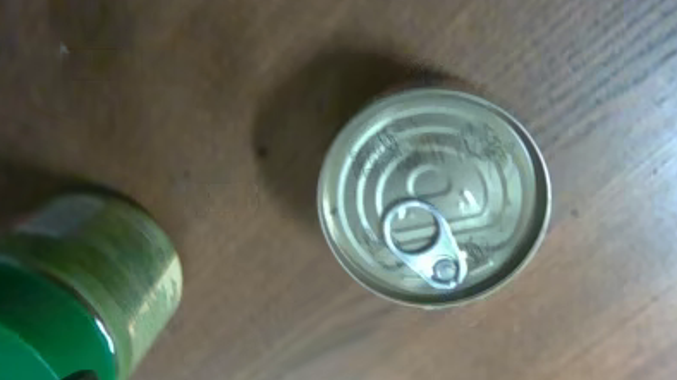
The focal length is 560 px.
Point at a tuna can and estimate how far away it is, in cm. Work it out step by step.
Location: (435, 190)
Edges: (354, 277), (513, 117)
Apparent span = √((513 - 354)² + (277 - 117)²) = 226 px
Actual span ≈ 7.5 cm
Distance from the camera = focal length · actual span / apparent span = 560 · 7.5 / 226 = 18.6 cm
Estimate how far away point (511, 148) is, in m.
0.177
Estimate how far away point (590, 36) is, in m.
0.195
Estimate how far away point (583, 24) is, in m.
0.194
